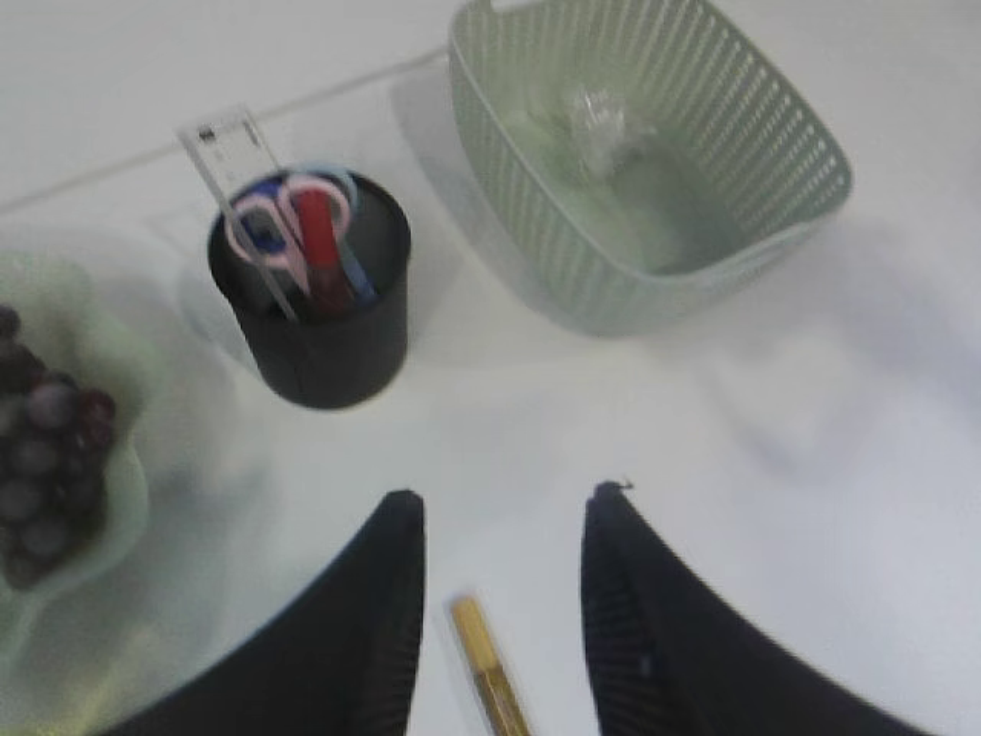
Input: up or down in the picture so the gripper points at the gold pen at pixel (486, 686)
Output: down
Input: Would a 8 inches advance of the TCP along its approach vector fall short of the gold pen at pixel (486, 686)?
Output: no
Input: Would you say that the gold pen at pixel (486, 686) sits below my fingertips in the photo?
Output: yes
